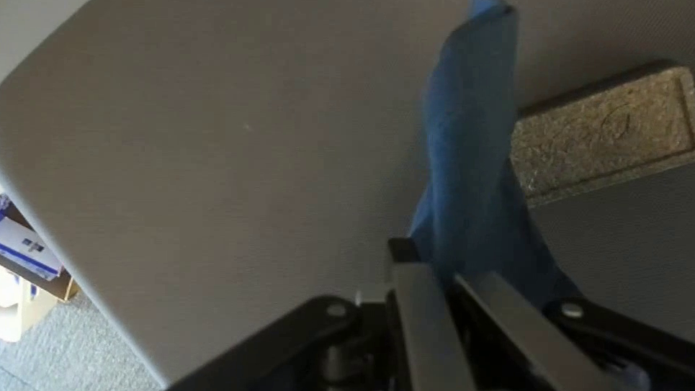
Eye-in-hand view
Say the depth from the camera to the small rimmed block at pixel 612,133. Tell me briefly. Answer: About 27.5 centimeters from the camera.
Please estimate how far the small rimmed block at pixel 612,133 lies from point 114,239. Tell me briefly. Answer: Just about 32.3 centimeters.
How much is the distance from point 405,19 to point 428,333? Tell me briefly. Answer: Close to 23.3 centimeters.
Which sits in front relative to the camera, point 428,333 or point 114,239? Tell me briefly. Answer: It's point 428,333.
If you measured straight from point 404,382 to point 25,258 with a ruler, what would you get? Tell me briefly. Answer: Close to 114.4 centimeters.
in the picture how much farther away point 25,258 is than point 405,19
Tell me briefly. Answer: My estimate is 72.5 centimeters.
